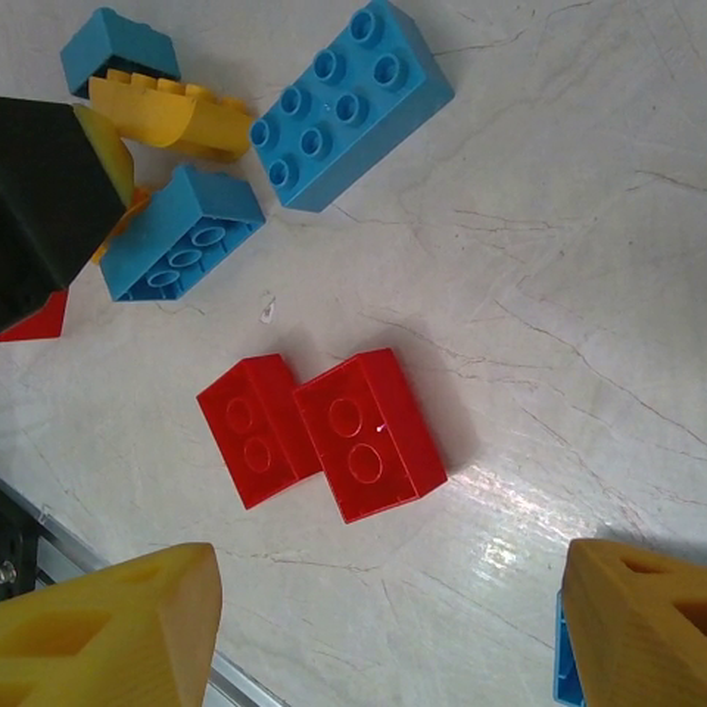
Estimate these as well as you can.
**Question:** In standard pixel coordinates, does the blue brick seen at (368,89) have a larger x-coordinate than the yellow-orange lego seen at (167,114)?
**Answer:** yes

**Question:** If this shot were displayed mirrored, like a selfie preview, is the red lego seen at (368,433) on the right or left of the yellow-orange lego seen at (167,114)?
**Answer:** left

